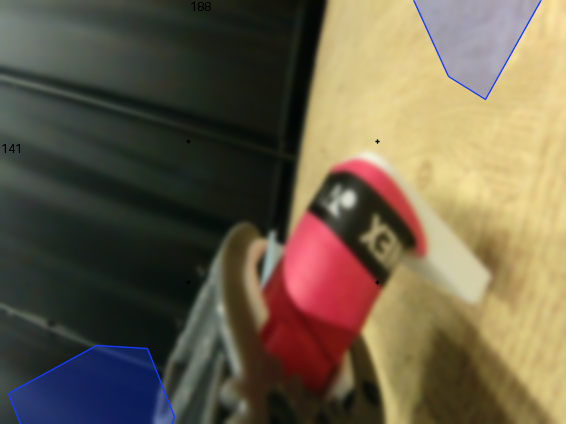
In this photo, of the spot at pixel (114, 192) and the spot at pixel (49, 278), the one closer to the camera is the spot at pixel (114, 192).
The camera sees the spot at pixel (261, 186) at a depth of 646 millimeters.
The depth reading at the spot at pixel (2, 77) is 587 millimeters.
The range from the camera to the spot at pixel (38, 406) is 657 millimeters.
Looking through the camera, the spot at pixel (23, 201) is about 691 millimeters away.
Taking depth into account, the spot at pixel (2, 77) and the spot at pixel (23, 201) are 282 millimeters apart.
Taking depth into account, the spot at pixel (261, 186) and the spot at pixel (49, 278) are 627 millimeters apart.
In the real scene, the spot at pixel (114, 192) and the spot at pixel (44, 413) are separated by 514 millimeters, point to point.
